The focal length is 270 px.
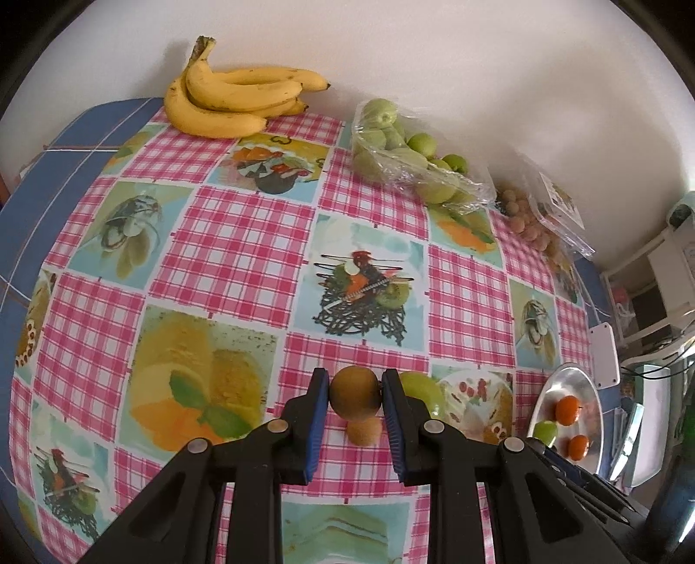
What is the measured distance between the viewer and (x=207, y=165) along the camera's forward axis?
23.1 cm

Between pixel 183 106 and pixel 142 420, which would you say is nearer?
pixel 142 420

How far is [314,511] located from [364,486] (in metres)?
0.043

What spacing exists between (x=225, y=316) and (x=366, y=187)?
0.675 feet

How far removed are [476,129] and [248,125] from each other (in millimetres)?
327

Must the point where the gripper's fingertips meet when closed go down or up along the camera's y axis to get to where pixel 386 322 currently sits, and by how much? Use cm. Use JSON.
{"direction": "up", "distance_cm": 2.0}

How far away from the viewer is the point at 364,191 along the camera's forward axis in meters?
0.276

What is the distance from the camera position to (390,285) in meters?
0.242

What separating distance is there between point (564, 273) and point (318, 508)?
51.1cm

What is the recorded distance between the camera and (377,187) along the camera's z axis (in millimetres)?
288

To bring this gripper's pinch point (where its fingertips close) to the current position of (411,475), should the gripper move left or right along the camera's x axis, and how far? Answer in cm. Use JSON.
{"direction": "right", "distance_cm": 1.7}

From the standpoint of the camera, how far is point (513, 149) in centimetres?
32.4

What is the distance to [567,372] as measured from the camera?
9.74 inches

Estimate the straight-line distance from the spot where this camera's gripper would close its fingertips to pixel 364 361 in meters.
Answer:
0.079

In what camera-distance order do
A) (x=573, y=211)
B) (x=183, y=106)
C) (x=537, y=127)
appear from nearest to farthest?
1. (x=183, y=106)
2. (x=537, y=127)
3. (x=573, y=211)

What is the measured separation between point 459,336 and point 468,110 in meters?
0.328

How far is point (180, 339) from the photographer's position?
16.9cm

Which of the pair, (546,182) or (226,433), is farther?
(546,182)

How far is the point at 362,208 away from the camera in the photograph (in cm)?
26.5

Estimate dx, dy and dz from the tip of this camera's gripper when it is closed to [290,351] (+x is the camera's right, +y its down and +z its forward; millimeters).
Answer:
(-46, 0, 63)

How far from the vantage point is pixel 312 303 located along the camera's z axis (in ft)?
0.699

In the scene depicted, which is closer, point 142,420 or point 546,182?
point 142,420

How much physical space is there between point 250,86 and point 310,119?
0.381ft

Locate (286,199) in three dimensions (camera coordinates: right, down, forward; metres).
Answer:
(-0.064, -0.104, 0.241)

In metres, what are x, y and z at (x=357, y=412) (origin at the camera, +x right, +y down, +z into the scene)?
(0.003, 0.047, 0.111)

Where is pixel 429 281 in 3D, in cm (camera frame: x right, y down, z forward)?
(7.7, -2.3, 25.7)

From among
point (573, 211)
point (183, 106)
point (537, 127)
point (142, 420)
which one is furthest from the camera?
point (573, 211)
